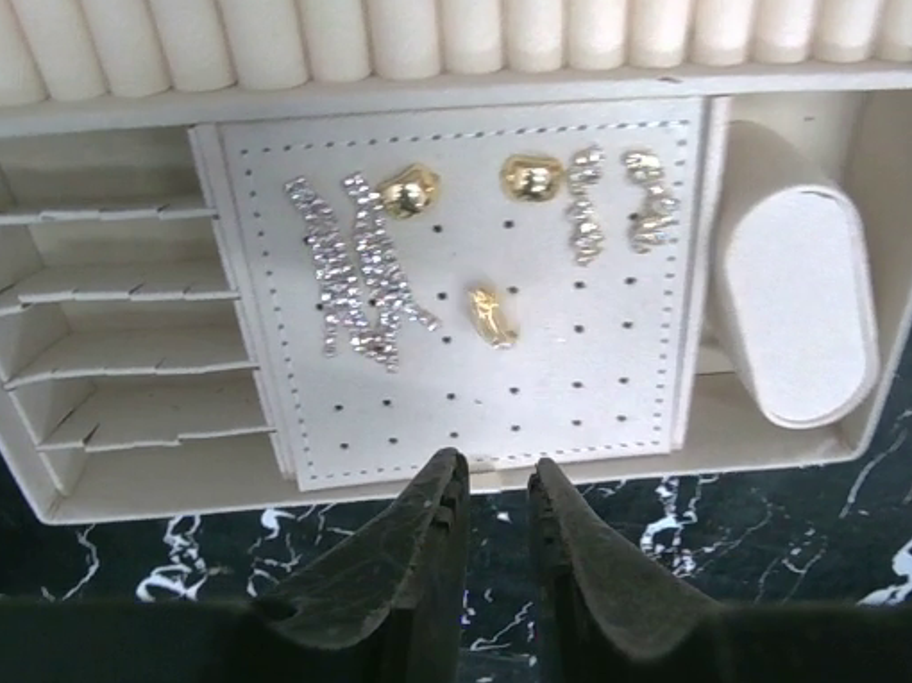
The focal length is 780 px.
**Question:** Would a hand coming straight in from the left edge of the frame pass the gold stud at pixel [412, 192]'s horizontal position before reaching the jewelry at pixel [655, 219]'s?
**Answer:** yes

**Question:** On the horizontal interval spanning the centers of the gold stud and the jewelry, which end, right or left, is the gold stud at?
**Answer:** left

